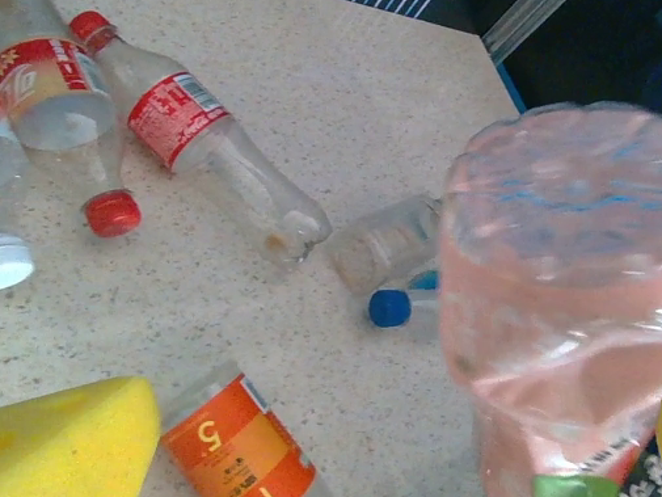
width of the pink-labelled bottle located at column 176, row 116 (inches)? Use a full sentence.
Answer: The pink-labelled bottle located at column 176, row 116 measures 2.3 inches across.
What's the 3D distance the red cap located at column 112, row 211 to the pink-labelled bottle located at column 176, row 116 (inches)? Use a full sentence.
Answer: The estimated distance from the pink-labelled bottle located at column 176, row 116 to the red cap located at column 112, row 211 is 3.3 inches.
